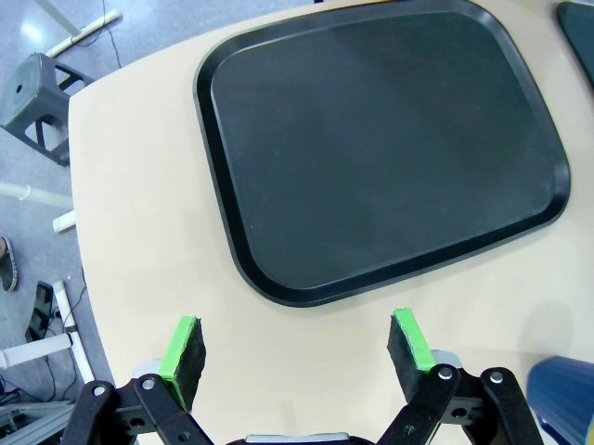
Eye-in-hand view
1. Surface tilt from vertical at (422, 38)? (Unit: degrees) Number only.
89
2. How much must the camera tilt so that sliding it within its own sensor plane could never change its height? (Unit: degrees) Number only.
7
